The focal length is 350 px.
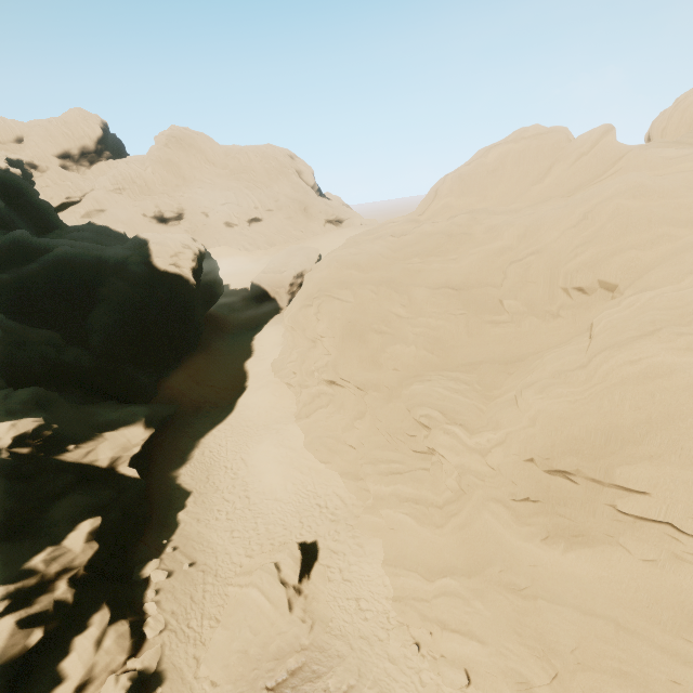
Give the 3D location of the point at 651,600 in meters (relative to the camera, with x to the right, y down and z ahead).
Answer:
(8.40, 7.00, 9.55)

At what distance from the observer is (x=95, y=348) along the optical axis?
28328mm

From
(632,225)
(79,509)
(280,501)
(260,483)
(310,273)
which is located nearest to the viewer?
(632,225)

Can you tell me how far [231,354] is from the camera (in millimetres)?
34094

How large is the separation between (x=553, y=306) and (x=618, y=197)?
4.37m

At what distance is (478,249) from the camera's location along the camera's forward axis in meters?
17.1

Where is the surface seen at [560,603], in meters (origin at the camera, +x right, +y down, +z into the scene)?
(6.46, 7.77, 10.47)

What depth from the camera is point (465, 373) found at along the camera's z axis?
15.2 m

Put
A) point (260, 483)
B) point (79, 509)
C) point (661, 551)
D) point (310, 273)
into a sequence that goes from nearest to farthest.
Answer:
point (661, 551) < point (79, 509) < point (260, 483) < point (310, 273)

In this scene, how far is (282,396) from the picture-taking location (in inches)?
1034

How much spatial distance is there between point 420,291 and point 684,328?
10209 millimetres

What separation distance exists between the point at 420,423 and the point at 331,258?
454 inches

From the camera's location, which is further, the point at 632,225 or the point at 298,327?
the point at 298,327

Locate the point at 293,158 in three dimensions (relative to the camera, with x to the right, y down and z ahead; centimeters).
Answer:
(-1184, -4236, 7812)

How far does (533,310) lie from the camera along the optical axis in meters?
14.6

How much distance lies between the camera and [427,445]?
14219 mm

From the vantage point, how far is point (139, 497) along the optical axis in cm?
1834

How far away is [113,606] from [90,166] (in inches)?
3611

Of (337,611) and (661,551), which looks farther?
(337,611)

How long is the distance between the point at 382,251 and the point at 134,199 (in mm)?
69525

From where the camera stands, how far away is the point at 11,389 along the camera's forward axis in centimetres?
2109

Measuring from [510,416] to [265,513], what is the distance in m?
13.5

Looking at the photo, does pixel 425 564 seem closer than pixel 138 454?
Yes
